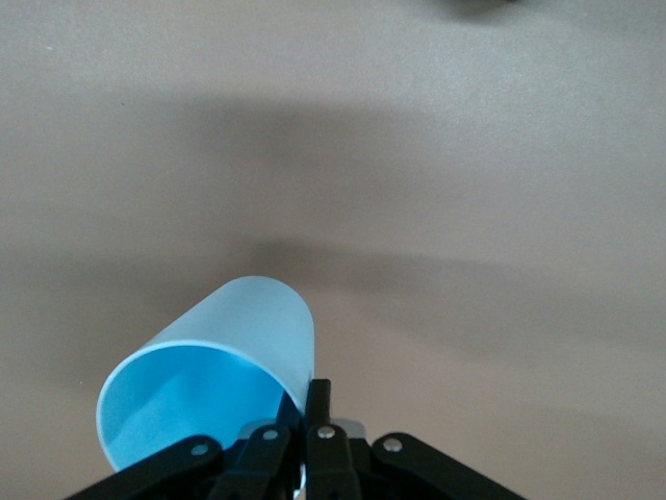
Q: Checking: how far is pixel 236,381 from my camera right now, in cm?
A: 20.6
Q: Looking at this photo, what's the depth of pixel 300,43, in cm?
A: 24.4
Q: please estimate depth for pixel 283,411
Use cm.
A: 13.4
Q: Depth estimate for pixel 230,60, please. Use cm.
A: 25.3
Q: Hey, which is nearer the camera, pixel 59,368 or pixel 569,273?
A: pixel 569,273
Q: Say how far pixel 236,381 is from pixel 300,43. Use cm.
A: 19.9
